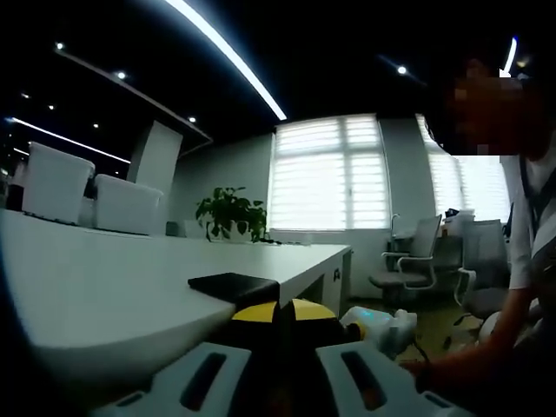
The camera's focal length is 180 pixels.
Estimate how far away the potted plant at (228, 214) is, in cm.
103.2
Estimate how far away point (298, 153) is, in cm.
284.9
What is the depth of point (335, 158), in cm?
257.9
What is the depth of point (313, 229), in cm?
252.6
